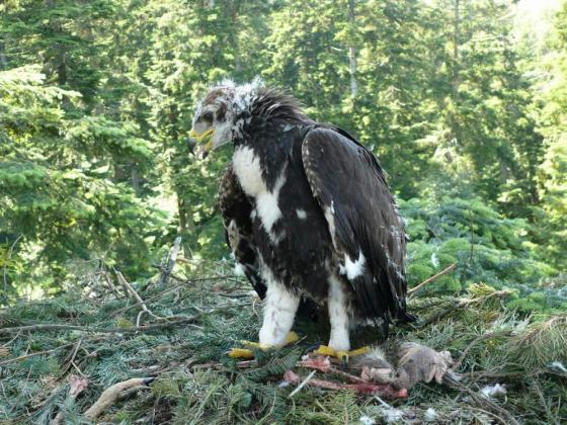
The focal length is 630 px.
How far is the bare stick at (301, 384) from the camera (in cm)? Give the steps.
Edge pixels: (315, 370), (288, 398)
Physical size ≈ 17.7 cm
Size in pixels = √((315 − 288)² + (398 − 370)²) = 39 px
Distance from the camera = focal length × physical size / size in pixels = 630 × 17.7 / 39 = 285.9 cm
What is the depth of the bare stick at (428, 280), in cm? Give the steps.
Edge pixels: (407, 294), (456, 265)
Physical size ≈ 37.8 cm
Size in pixels = √((456 − 407)² + (294 − 265)²) = 57 px
Distance from the camera = focal length × physical size / size in pixels = 630 × 37.8 / 57 = 417.8 cm
